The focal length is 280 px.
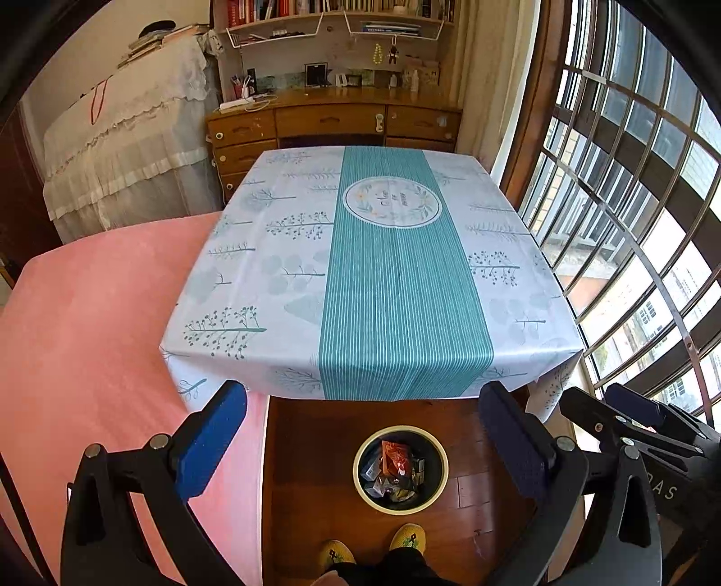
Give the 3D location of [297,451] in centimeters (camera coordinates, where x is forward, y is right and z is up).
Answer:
(80.8, -20.5, -48.3)

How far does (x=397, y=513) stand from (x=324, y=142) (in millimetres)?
1373

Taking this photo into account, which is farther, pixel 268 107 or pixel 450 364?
pixel 268 107

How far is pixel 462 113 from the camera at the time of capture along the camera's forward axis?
946 mm

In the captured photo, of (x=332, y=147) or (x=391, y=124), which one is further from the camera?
(x=391, y=124)

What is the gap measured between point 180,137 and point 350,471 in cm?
153.4

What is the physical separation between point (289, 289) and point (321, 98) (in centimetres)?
105.6

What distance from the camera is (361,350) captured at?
33.4 centimetres

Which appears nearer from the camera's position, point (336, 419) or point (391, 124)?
point (336, 419)

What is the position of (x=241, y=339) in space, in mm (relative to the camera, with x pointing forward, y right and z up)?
(338, -154, -45)

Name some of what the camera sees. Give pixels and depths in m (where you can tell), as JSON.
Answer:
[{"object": "brown wood floor", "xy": [311, 473], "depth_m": 0.768}, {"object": "table", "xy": [253, 288], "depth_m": 0.390}, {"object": "white circle", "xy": [390, 202], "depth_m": 0.532}, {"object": "trash", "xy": [397, 466], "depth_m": 0.632}, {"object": "pink mat", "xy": [90, 315]}, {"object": "round bin", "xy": [439, 485], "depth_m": 0.567}]

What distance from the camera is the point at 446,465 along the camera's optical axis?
0.587 metres

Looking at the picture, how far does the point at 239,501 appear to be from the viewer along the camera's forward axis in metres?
0.381

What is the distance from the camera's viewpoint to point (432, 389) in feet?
1.304

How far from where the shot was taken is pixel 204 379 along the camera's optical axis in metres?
0.377

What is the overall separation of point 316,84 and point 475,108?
3.010 feet

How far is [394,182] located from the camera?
584 mm

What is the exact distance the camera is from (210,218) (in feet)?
2.327
